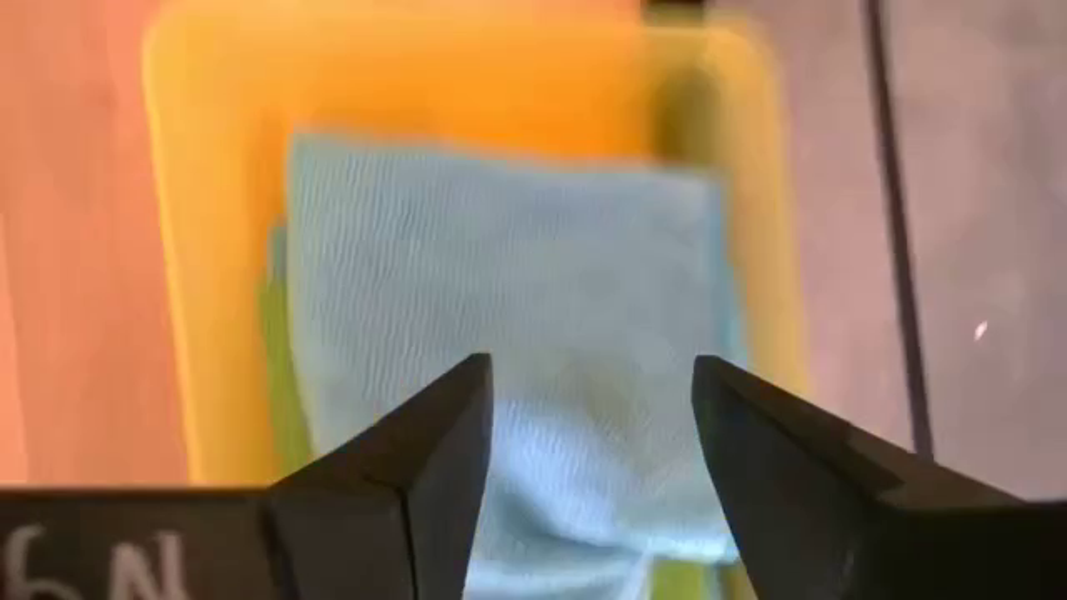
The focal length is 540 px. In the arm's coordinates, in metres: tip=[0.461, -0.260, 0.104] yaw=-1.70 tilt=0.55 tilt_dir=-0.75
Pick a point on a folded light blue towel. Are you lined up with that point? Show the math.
Folded light blue towel: pixel (534, 300)
Going straight down, the gripper lands at: (518, 380)
Offset right in the image ~ 0.006 m
Offset up in the image ~ 0.022 m
Image right, in the arm's axes = (cos(yaw), sin(yaw)) = (cos(-1.70), sin(-1.70)) = (-0.129, -0.992)
Image up, in the arm's axes = (-sin(yaw), cos(yaw)) = (0.992, -0.129)
Move = offset right * image right + offset up * image up = 0.006 * (-0.129, -0.992) + 0.022 * (0.992, -0.129) = (0.021, -0.009) m
Target = tip + move = (0.461, -0.260) + (0.021, -0.009) = (0.482, -0.269) m
Length of the move = sqrt(0.021**2 + (-0.009)**2) = 0.023 m
Lined up (within 0.02 m)? 0.023 >= 0.02, so no
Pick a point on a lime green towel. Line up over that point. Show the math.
Lime green towel: pixel (277, 375)
Going straight down, the gripper lands at: (518, 380)
Offset right in the image ~ -0.067 m
Offset up in the image ~ -0.002 m
Image right, in the arm's axes = (cos(yaw), sin(yaw)) = (cos(-1.70), sin(-1.70)) = (-0.129, -0.992)
Image up, in the arm's axes = (-sin(yaw), cos(yaw)) = (0.992, -0.129)
Move = offset right * image right + offset up * image up = -0.067 * (-0.129, -0.992) + (-0.002) * (0.992, -0.129) = (0.007, 0.067) m
Target = tip + move = (0.461, -0.260) + (0.007, 0.067) = (0.468, -0.193) m
Length of the move = sqrt(0.007**2 + 0.067**2) = 0.067 m
Already lined up (within 0.02 m)? 0.067 >= 0.02, so no
